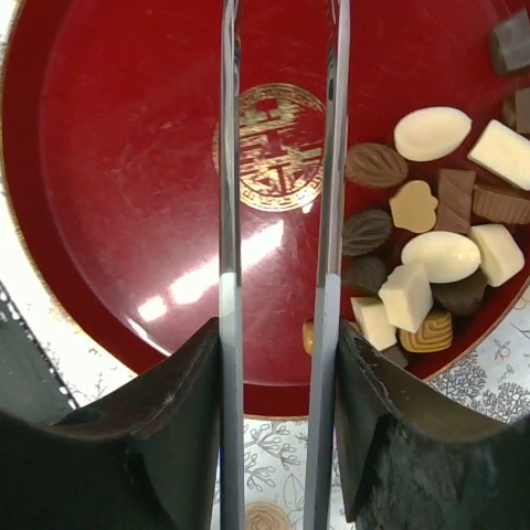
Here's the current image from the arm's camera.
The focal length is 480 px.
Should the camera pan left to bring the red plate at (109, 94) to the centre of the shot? yes
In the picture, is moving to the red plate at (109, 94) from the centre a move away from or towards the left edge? towards
